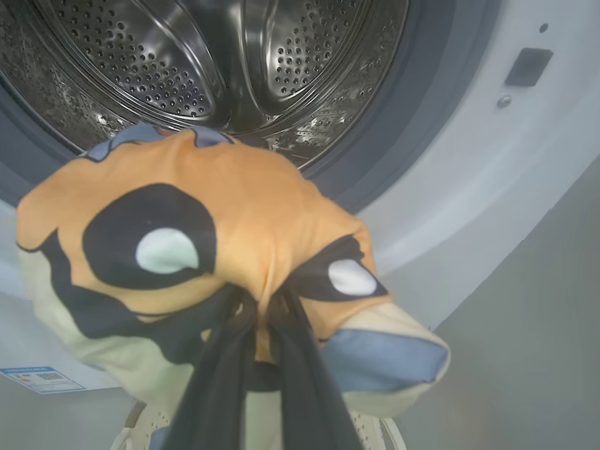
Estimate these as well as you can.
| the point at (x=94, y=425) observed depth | 40.1 centimetres |
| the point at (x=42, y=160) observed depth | 20.5 centimetres |
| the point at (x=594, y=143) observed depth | 24.2 centimetres |
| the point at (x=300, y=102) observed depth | 56.8 centimetres |
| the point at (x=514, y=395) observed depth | 51.3 centimetres |
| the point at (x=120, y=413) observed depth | 41.8 centimetres |
